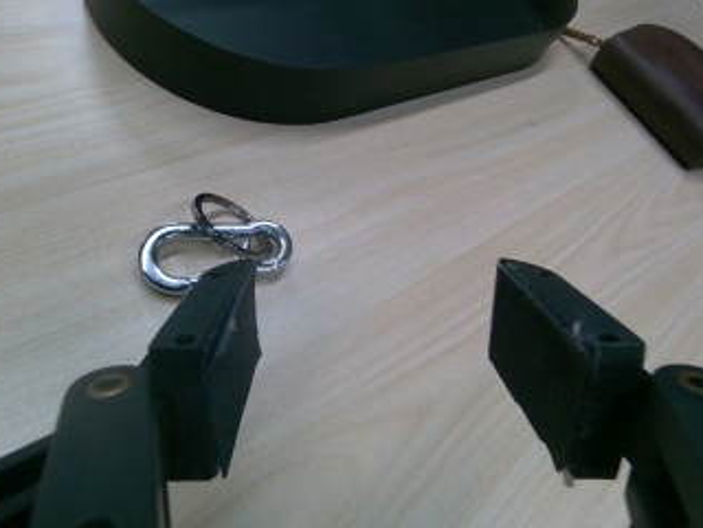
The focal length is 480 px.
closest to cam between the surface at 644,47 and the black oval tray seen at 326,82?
the black oval tray seen at 326,82

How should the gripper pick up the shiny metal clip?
Pinch it gently across its narrow sides

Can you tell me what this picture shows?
Two dark gripper fingers reach over a light wooden surface with a silver clip and ring, a dark rounded tray-like object and a brown item at the upper right.

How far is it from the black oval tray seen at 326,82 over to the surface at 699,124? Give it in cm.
23.5 centimetres

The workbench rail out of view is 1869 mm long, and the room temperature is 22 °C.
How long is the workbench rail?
The workbench rail is 1869 mm long.

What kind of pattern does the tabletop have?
Pale wood grain

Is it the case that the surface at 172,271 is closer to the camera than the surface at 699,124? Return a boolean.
true

